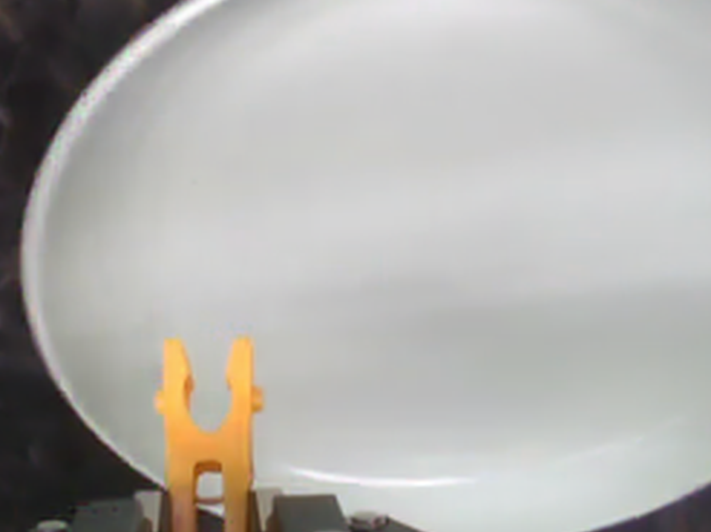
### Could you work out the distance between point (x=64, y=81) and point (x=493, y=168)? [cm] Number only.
10.4

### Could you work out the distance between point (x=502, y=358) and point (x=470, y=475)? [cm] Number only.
3.8

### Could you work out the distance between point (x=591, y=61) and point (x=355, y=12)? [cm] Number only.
5.5

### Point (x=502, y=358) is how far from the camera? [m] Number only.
0.360

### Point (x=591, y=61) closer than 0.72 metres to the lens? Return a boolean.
True

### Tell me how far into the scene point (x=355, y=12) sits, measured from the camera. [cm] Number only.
28.0

